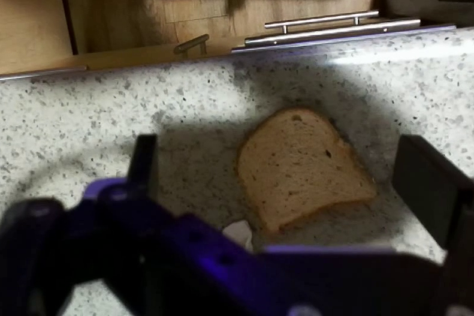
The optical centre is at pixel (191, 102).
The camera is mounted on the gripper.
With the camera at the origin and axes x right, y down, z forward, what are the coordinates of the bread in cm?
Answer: (8.7, 5.8, 35.0)
